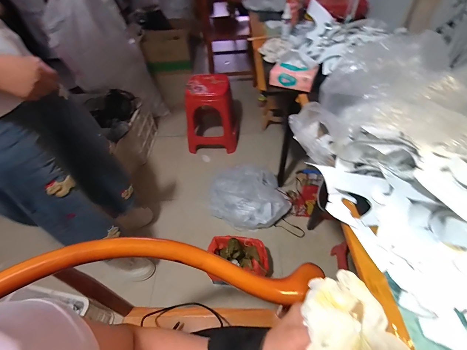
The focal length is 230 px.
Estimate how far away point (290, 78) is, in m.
0.70
